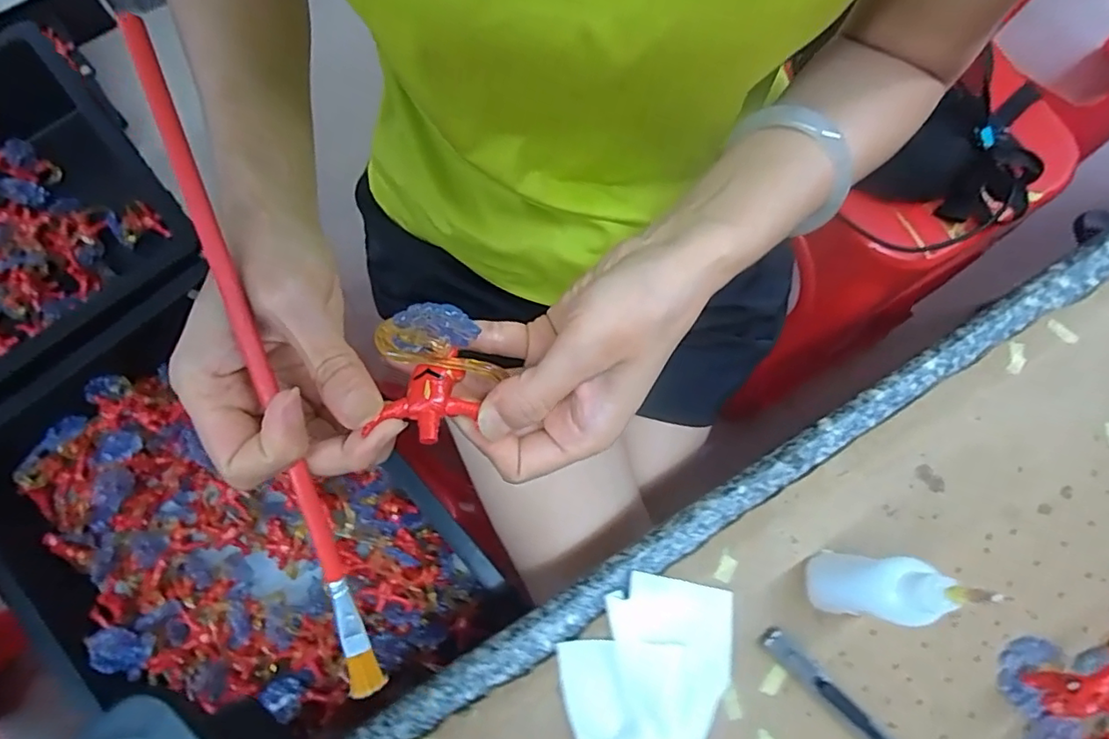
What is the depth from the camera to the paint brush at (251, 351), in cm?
21.1
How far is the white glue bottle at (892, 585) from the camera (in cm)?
25.4
